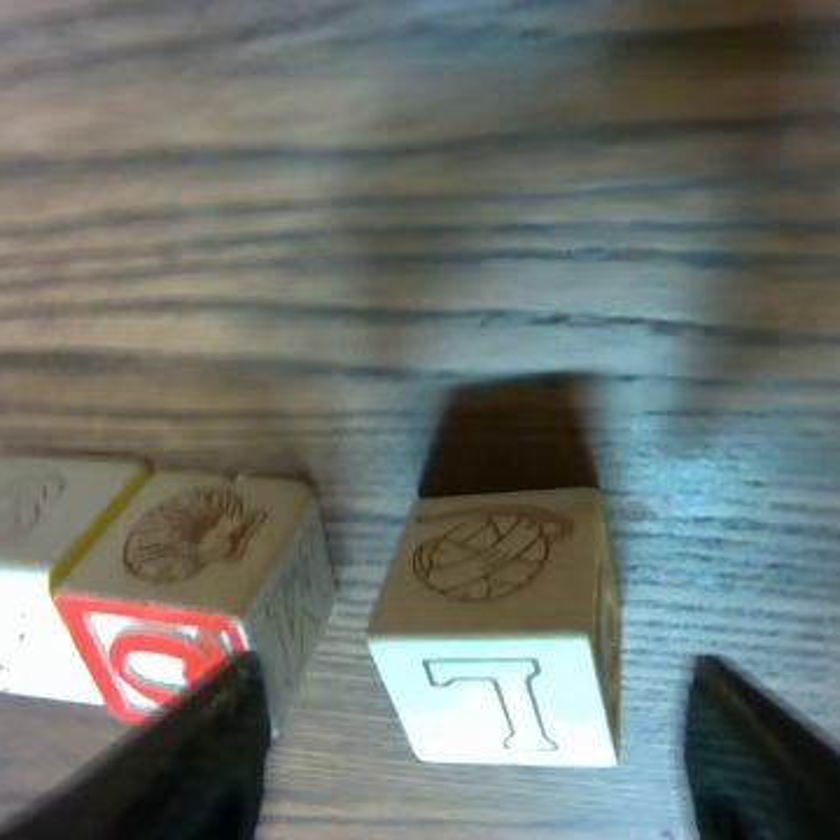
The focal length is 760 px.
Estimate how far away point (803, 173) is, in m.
0.086
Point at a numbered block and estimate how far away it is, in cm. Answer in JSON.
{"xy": [493, 633], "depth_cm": 9.6}
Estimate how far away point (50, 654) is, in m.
0.116
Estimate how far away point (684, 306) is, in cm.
9.8
